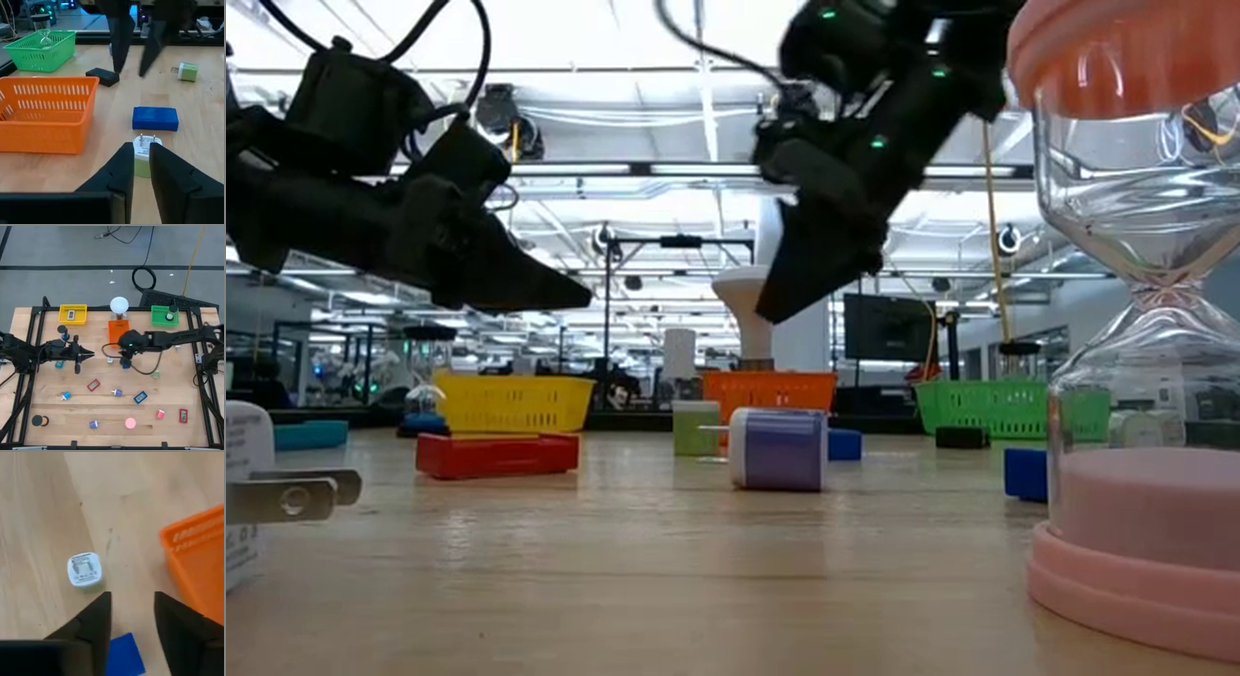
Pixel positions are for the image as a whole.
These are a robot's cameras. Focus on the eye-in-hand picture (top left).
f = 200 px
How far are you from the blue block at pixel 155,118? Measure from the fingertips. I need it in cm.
The gap is 17.1 cm.

